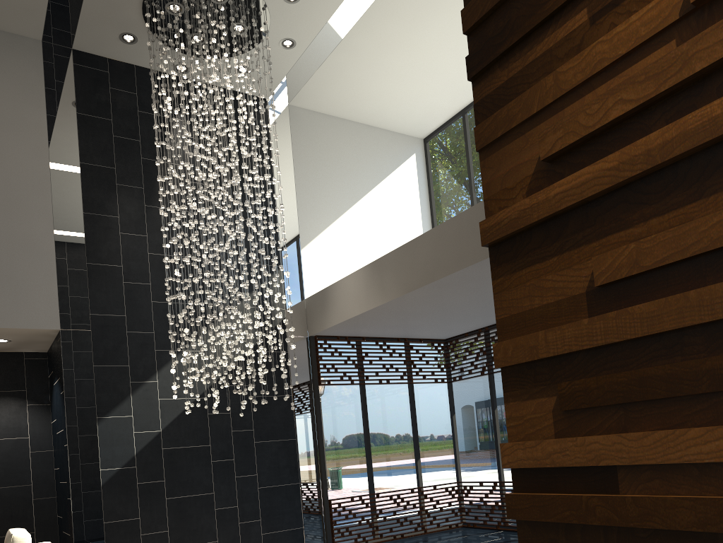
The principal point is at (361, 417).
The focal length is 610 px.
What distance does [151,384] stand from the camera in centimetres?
683

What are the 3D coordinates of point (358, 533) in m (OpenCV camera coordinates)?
(-0.04, 1.51, 7.97)

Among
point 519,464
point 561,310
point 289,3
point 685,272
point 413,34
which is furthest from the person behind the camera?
point 413,34

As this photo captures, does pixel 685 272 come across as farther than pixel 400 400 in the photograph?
No

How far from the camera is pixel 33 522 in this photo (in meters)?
7.21

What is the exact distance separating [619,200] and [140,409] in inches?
255

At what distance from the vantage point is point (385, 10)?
654 centimetres

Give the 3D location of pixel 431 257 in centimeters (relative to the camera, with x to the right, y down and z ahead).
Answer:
(67, -154, 581)

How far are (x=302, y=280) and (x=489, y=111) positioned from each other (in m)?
7.04

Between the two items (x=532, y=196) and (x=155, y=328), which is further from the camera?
(x=155, y=328)

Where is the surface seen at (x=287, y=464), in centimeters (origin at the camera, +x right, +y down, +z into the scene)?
(-93, 58, 764)

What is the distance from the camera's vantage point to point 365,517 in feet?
26.8

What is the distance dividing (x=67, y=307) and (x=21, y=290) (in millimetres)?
442

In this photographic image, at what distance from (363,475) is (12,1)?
20.9 feet

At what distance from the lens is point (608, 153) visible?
941 millimetres

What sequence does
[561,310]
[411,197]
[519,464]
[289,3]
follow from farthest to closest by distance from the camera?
[411,197] > [289,3] > [519,464] > [561,310]

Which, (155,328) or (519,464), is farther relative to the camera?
(155,328)

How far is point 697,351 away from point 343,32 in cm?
736

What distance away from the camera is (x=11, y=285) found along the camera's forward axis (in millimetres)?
6167

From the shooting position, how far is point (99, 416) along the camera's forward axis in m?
6.50

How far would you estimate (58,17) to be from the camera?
622cm

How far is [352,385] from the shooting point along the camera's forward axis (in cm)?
826

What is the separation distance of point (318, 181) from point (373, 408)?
3168mm
